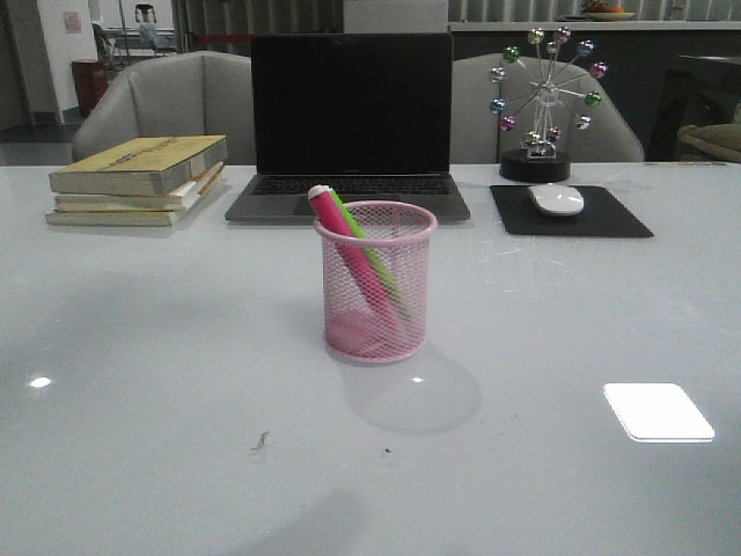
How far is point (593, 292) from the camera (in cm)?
53.4
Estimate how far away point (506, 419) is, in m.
0.366
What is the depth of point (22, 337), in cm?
46.2
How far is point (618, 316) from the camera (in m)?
0.489
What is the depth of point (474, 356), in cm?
43.3
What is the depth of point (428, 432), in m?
0.356
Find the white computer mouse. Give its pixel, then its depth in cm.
(556, 199), 70.5 cm
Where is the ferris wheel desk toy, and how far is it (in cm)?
(537, 159), 87.8 cm
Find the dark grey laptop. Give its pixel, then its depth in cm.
(369, 116), 86.6 cm
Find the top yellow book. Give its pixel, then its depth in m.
(152, 170), 0.680 m
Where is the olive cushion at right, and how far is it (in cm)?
(723, 139), 155.7 cm
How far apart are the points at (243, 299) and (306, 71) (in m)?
0.467
